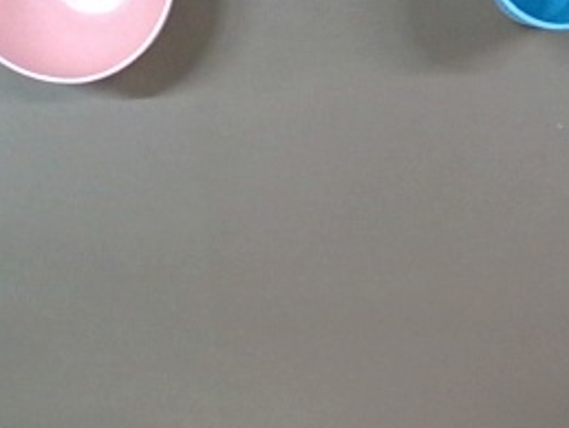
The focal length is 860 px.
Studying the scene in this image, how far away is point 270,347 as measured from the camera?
0.60 meters

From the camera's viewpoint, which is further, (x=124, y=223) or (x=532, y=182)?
(x=124, y=223)

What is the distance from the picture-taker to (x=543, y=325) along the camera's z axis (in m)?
0.57

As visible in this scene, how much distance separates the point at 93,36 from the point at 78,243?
139mm

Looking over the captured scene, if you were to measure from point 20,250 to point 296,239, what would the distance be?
188 mm

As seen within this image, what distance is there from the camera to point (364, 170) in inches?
22.78

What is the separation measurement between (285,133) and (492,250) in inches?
6.35

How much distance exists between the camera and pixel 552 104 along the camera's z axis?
55.7 centimetres

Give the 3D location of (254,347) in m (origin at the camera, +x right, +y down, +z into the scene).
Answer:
(-0.019, 0.093, 0.602)

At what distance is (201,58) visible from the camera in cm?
58.6

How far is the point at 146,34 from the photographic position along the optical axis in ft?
1.83

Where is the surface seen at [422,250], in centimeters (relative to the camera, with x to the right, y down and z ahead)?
(9.5, 2.5, 57.9)

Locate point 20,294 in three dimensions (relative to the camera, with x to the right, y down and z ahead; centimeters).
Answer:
(-17.8, 5.6, 62.0)

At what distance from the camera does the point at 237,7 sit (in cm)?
57.9

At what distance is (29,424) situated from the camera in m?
0.63

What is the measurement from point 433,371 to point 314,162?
0.549 ft

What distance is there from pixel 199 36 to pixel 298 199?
125 millimetres

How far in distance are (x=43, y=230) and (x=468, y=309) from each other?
0.970ft

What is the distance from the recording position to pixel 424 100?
1.865ft
